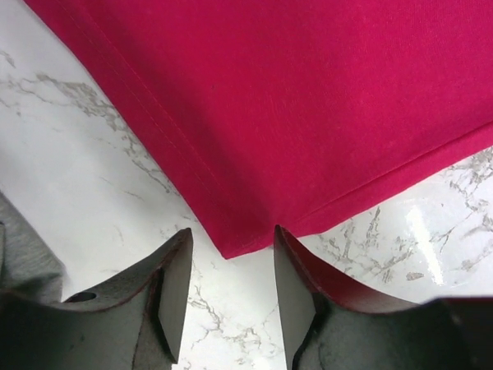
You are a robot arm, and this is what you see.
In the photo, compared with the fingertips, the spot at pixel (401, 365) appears lower.
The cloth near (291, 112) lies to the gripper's right.
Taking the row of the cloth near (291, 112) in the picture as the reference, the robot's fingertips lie below it.
